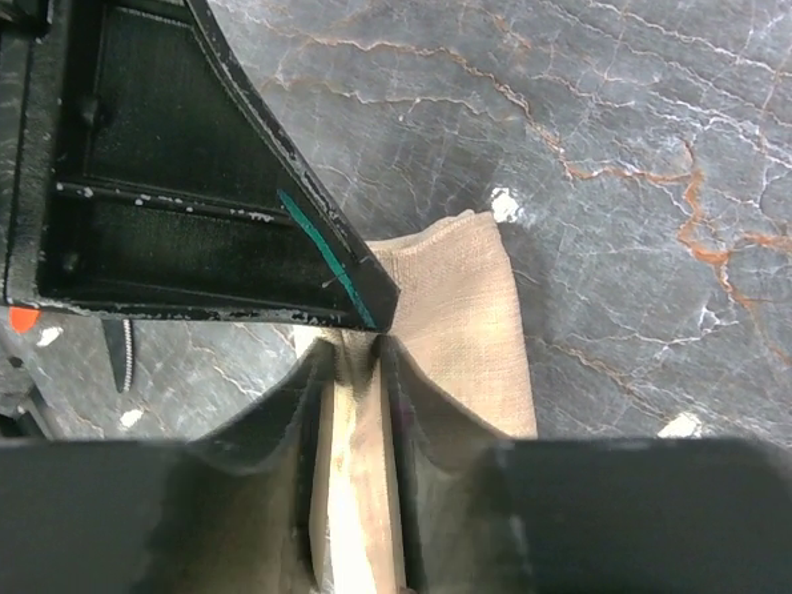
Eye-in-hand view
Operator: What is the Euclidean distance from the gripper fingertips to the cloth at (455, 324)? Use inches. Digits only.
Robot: 1.9
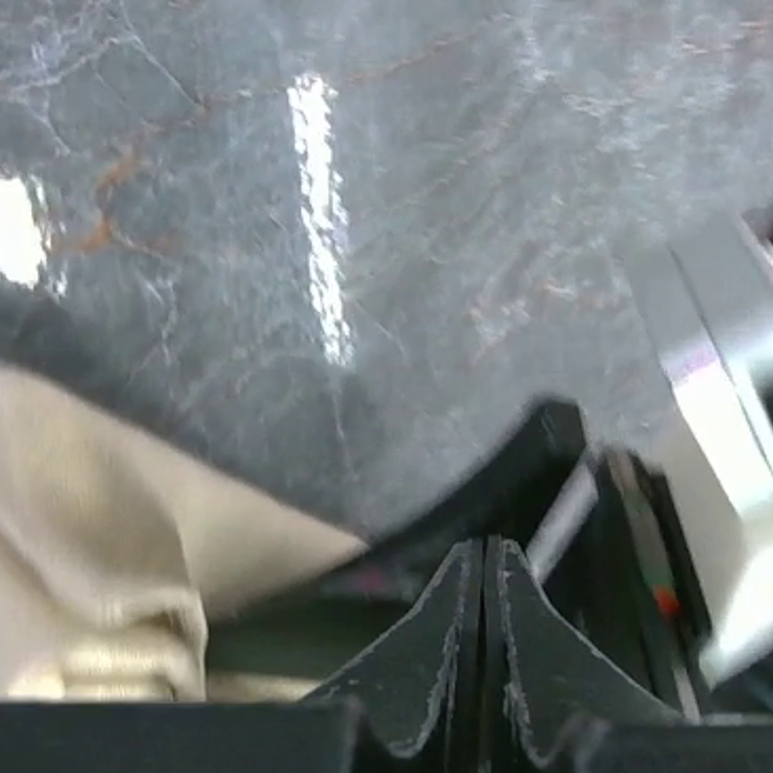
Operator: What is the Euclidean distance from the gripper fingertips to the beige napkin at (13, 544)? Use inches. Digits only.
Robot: 4.1
